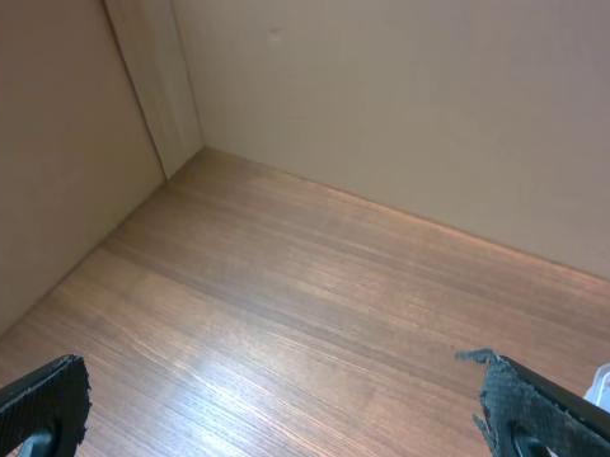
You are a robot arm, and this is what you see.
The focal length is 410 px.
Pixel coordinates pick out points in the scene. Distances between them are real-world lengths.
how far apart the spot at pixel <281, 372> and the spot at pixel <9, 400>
Roughly 45.7 centimeters.
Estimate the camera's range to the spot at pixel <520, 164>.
Roughly 51.2 centimeters.
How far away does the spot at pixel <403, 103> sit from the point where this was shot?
Depth: 53.4 centimeters.
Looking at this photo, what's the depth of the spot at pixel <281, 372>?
50.1 centimeters or so.
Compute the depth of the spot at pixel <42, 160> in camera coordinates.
Estimated at 52.8 centimeters.
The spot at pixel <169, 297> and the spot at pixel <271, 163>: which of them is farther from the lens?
The spot at pixel <271, 163>.
